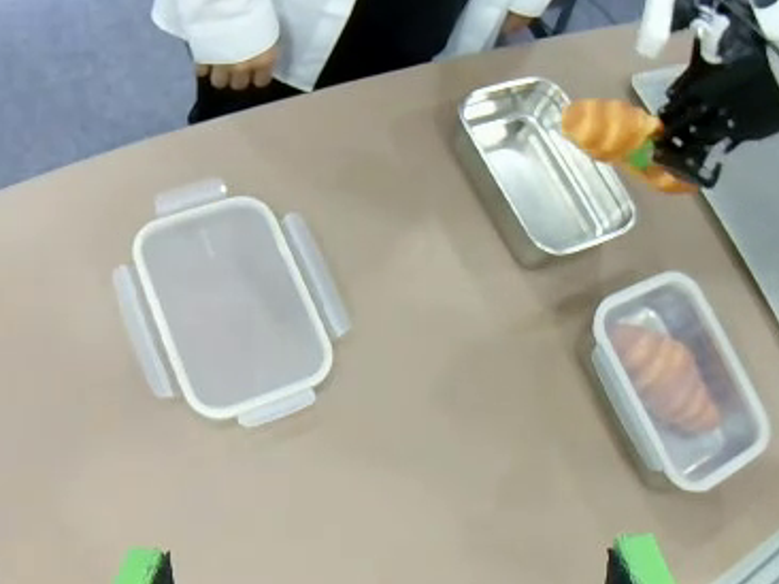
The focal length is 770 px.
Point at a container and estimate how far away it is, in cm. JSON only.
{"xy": [669, 303], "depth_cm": 71.6}
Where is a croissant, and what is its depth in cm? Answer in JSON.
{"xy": [663, 369], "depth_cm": 68.2}
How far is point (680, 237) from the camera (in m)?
0.792
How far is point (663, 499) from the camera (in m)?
0.682
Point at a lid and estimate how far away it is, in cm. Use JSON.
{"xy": [233, 310], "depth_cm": 63.6}
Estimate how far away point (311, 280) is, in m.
0.663
